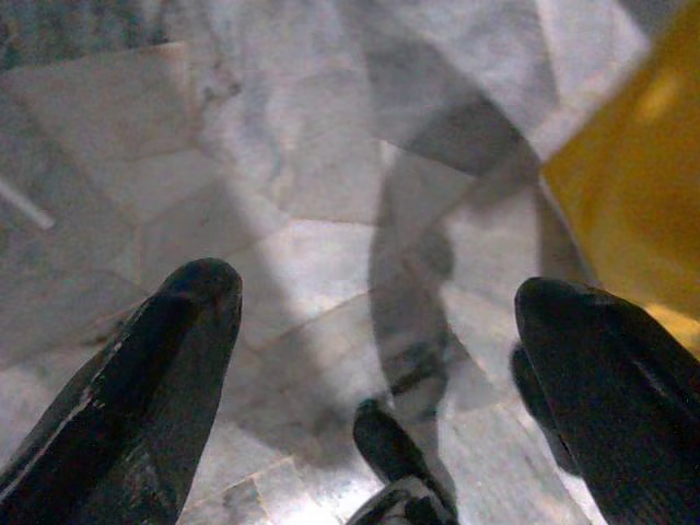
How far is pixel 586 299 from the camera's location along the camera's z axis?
80 mm

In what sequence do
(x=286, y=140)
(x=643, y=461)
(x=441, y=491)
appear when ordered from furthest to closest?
(x=286, y=140), (x=441, y=491), (x=643, y=461)

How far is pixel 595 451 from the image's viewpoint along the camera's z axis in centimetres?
7.4

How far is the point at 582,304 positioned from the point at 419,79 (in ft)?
2.368

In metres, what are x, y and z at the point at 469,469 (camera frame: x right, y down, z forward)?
(0.163, 0.289, 0.611)

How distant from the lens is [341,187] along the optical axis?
70.0 cm

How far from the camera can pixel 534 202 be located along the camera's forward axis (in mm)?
686

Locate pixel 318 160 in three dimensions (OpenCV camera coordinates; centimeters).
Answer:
(-5.4, -16.3, 70.9)

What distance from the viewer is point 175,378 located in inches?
2.62

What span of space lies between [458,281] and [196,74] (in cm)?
56.0

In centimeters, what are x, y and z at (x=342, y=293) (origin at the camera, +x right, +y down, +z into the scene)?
(-1.5, 4.8, 66.7)

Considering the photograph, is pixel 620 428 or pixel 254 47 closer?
pixel 620 428

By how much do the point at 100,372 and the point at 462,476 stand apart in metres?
0.644

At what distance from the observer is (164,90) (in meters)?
0.762

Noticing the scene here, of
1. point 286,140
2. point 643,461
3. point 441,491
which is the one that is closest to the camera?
point 643,461

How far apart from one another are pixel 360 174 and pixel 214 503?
0.528 meters

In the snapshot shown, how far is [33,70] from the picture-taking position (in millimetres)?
820

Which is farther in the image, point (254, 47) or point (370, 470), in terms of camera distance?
point (254, 47)

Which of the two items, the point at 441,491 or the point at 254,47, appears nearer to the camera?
the point at 441,491

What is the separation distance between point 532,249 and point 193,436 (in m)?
0.667

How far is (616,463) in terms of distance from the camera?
0.227ft

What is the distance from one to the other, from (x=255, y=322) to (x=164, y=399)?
0.616 meters

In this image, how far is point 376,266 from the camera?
0.674m
